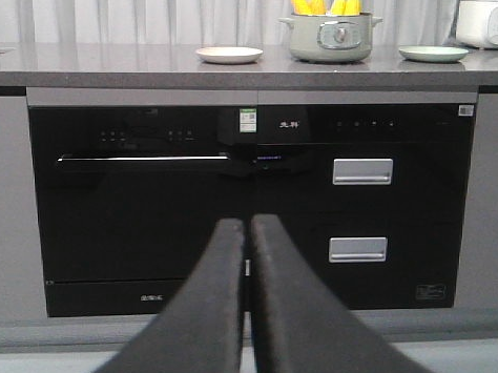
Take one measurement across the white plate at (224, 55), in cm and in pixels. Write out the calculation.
True size ≈ 18.2 cm
Endpoints: (196, 55), (262, 55)
Size in pixels = 262 - 196 = 66 px
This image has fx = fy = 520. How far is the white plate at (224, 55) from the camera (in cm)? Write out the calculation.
Distance = focal length * true size / size in pixels = 520 * 18.2 / 66 = 143.4 cm
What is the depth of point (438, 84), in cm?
135.7
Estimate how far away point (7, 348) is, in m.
1.482
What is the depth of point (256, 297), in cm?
10.0
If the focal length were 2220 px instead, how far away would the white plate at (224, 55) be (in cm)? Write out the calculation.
Distance = focal length * true size / size in pixels = 2220 * 18.2 / 66 = 612.2 cm
